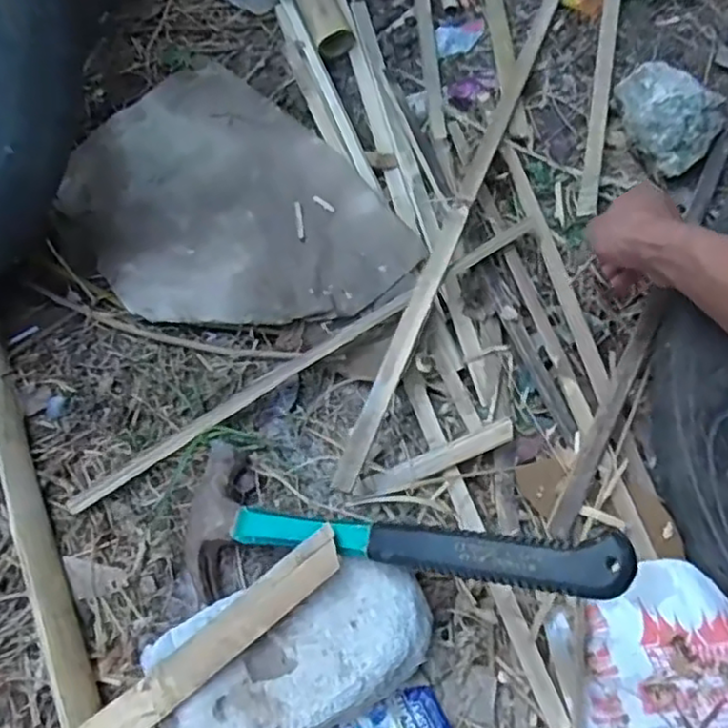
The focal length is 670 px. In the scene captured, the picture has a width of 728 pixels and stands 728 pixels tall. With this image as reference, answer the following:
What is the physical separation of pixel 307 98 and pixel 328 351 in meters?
0.32

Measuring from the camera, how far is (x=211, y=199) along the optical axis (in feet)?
2.32

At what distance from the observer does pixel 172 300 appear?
25.92 inches

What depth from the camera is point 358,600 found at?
469 millimetres

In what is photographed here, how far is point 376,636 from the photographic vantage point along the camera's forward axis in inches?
17.95

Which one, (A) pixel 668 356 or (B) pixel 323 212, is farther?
(B) pixel 323 212

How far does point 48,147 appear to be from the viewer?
0.57 m

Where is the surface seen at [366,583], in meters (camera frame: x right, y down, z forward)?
(0.002, 0.157, 0.475)

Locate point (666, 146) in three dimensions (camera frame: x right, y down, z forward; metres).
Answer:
(0.304, -0.219, 0.669)

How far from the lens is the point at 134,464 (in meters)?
0.56

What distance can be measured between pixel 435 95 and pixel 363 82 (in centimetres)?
8.4

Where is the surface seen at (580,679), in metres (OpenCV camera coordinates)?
(0.162, 0.236, 0.499)

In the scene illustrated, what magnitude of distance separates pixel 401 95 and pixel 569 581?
0.56 metres

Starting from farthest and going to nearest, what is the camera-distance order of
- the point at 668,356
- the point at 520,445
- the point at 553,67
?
the point at 553,67 → the point at 520,445 → the point at 668,356

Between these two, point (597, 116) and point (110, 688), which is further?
point (597, 116)

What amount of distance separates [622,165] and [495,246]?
17.2 centimetres

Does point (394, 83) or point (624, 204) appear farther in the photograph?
point (394, 83)

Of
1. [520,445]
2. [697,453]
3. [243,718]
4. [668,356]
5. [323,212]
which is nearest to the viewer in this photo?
[243,718]

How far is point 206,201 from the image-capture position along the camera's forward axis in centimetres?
70.7

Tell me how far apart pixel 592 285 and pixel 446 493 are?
266mm

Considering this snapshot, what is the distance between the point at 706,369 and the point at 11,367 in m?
0.59

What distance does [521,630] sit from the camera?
50.9 centimetres

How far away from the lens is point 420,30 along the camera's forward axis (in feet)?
2.54
